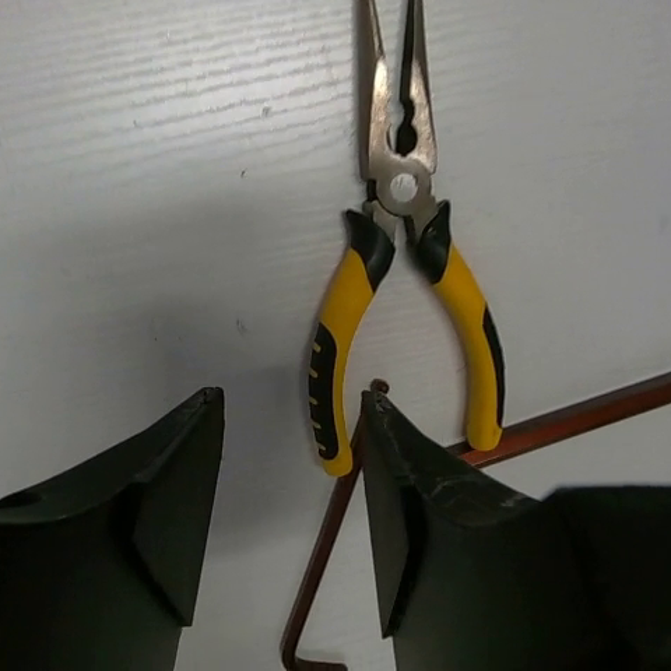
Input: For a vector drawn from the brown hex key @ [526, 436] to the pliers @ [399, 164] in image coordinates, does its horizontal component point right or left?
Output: left
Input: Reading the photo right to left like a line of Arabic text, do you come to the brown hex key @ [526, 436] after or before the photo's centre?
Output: before
